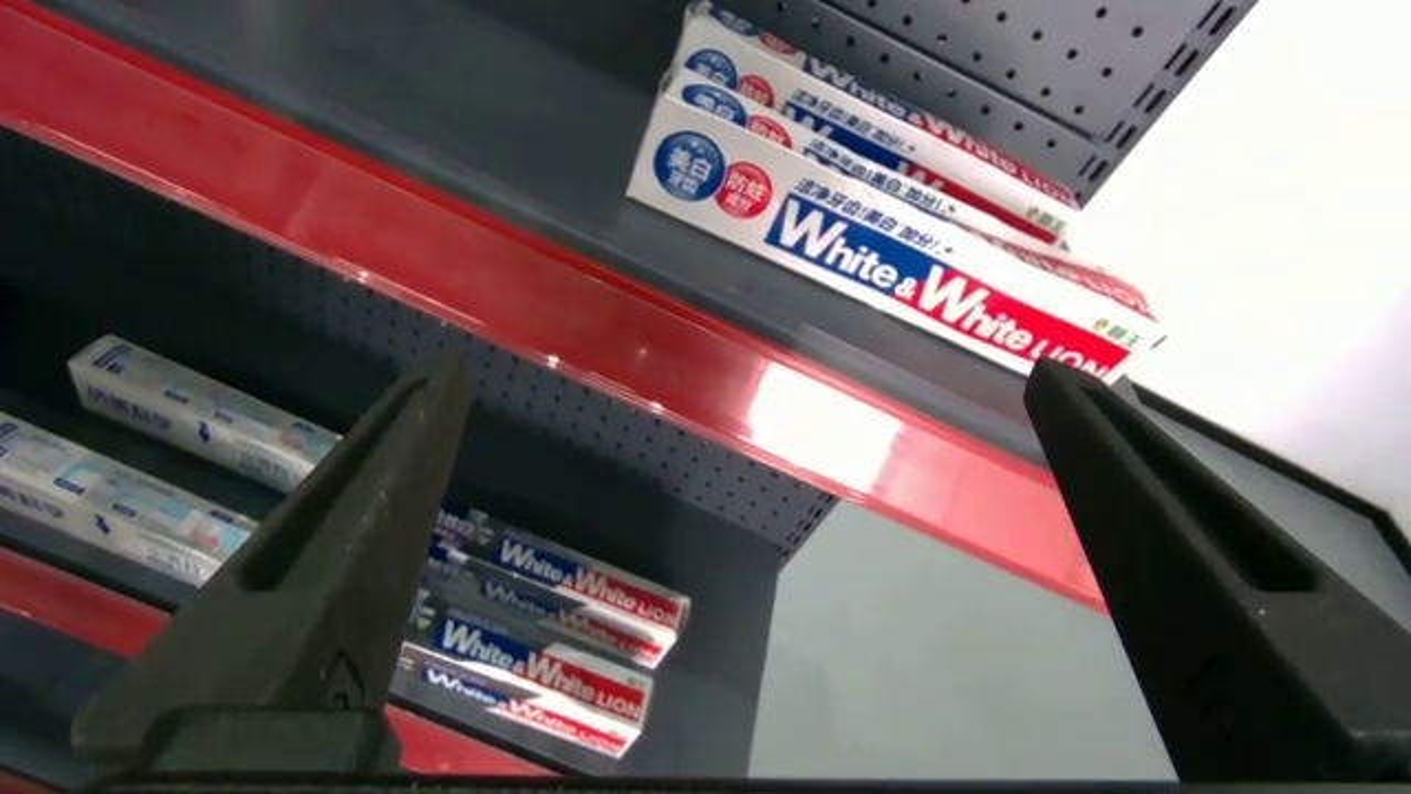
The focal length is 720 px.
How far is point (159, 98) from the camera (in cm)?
23.5
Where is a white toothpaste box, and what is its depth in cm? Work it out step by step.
Pixel: (91, 497)
Edge pixels: (97, 544), (129, 469)
Span in pixels = √((129 − 97)² + (544 − 469)²) = 82 px
Actual span ≈ 5.5 cm
Depth = focal length × actual span ÷ span in pixels = 720 × 5.5 ÷ 82 = 48.3 cm
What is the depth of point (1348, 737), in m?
0.06
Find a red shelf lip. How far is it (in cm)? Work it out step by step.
Pixel: (95, 98)
Edge pixels: (527, 358), (574, 251)
Span in pixels = √((574 − 527)² + (358 − 251)²) = 117 px
Actual span ≈ 4.1 cm
Depth = focal length × actual span ÷ span in pixels = 720 × 4.1 ÷ 117 = 25.2 cm
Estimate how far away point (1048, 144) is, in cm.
47.0
